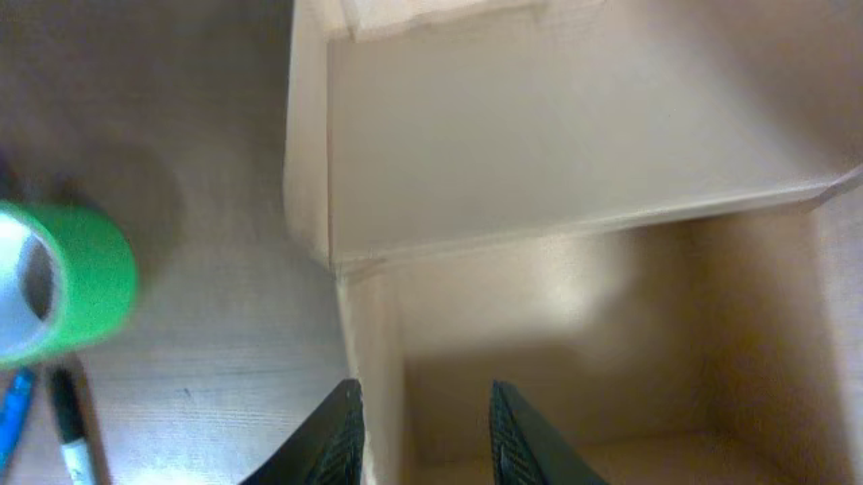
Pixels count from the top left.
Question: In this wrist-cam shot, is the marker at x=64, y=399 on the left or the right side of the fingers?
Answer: left

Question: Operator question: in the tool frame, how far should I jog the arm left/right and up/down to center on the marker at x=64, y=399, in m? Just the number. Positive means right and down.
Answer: [-0.240, 0.142]

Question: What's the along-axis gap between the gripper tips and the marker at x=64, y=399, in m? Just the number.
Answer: 0.142

